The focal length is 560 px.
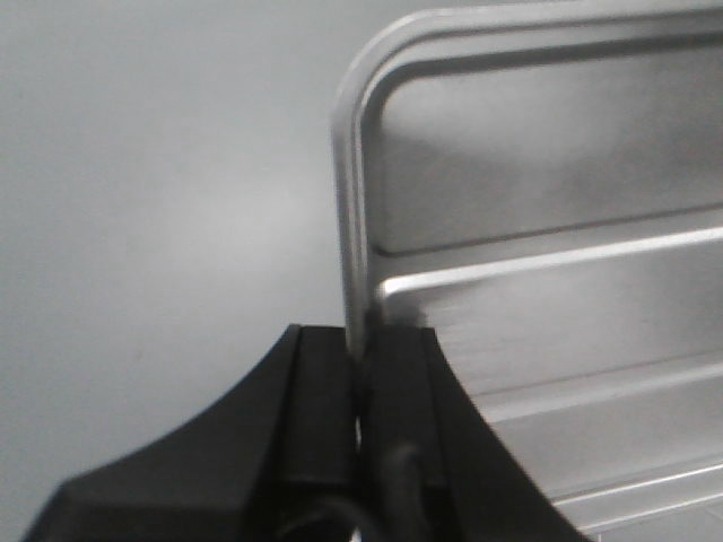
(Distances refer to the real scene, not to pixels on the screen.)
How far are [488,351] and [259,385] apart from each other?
0.254 ft

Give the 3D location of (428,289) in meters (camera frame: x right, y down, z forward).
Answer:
(0.019, 0.011, 0.134)

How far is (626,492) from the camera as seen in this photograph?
0.177 meters

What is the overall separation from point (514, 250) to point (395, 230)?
3.2 cm

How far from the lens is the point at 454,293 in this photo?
13.6 cm

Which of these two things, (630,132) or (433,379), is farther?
(630,132)

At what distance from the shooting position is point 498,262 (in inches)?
5.43

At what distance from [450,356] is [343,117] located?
74mm

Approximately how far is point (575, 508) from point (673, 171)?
0.352 feet

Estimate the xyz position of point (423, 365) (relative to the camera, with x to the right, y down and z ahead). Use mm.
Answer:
(14, 22, 102)

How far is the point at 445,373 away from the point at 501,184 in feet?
0.174

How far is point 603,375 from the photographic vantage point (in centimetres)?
15.8

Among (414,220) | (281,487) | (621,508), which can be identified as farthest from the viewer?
(621,508)

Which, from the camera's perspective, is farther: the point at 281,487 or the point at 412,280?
the point at 412,280

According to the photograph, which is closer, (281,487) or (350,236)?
(281,487)

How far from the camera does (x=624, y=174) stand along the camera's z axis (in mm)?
141

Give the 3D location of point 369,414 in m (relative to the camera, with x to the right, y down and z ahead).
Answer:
(0.003, 0.027, 0.089)

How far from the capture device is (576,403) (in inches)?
6.24

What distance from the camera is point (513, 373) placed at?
5.99 inches

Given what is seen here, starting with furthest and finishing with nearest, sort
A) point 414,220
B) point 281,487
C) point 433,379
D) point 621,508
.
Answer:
point 621,508
point 414,220
point 433,379
point 281,487

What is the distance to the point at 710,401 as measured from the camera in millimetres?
173

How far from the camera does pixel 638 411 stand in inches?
6.51

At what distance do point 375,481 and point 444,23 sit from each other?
0.276 feet
